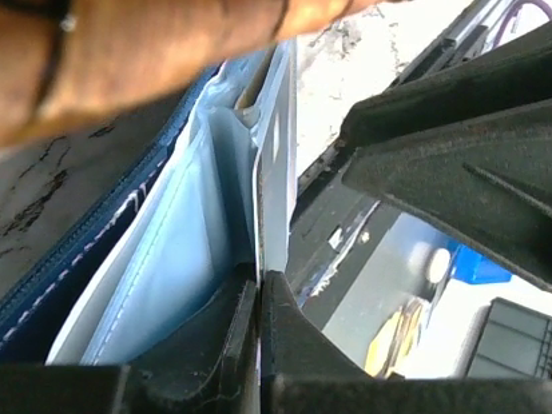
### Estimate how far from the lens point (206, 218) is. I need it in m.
Roughly 0.126 m.

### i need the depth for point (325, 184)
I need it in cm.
Roughly 28.8 cm.

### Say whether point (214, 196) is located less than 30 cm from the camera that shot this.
Yes.

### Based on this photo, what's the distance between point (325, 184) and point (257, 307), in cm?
Roughly 17.9 cm.

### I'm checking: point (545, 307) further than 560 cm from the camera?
No.

